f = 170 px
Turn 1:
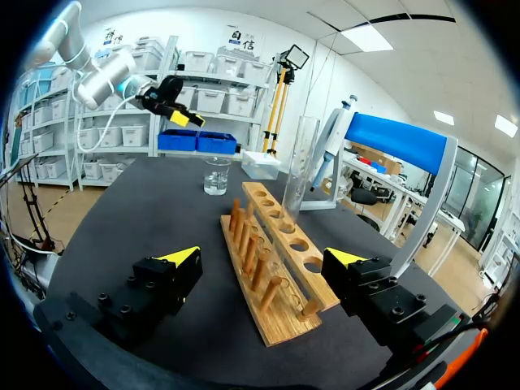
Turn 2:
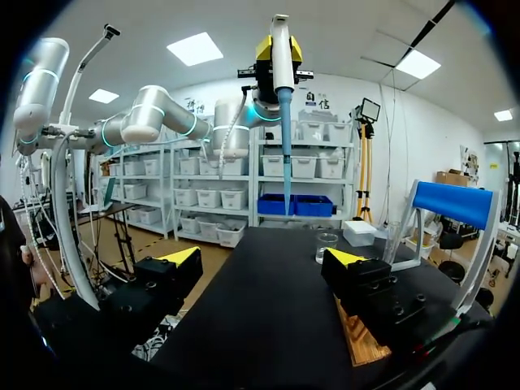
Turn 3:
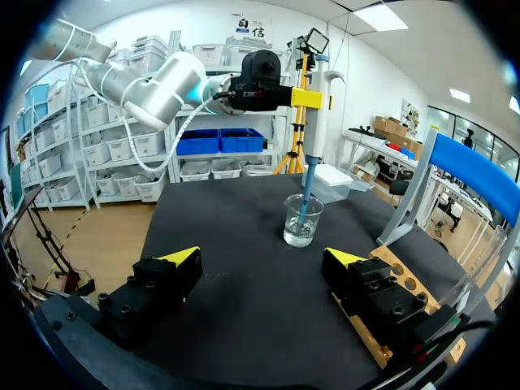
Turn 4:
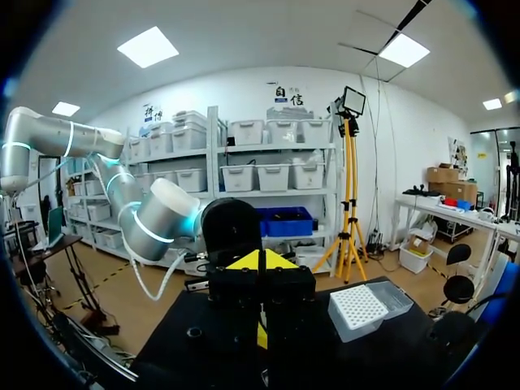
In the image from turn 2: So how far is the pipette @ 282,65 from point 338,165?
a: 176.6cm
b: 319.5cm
a

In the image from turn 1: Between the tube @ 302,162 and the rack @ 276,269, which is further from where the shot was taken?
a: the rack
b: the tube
a

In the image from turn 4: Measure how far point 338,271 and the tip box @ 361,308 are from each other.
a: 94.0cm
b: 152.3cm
b

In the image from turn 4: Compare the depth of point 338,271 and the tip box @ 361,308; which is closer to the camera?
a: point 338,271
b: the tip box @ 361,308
b

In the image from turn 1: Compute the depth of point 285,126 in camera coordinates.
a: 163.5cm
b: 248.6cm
b

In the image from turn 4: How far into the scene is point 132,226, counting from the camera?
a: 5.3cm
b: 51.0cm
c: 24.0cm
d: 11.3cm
c

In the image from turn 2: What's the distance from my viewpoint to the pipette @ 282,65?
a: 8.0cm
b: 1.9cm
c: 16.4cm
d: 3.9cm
c

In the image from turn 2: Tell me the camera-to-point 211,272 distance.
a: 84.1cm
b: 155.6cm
b

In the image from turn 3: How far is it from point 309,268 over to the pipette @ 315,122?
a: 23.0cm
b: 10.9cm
a

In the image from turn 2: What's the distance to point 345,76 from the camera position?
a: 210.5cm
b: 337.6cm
a

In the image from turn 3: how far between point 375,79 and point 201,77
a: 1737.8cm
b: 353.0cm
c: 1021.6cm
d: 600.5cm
b

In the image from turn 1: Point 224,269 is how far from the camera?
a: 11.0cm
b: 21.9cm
b

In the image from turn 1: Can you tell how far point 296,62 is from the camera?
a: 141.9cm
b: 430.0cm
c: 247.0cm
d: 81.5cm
a

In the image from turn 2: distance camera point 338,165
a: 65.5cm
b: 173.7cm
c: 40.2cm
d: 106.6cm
b

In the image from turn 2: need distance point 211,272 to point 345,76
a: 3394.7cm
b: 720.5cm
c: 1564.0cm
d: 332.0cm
d

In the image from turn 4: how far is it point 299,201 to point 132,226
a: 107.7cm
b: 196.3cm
b

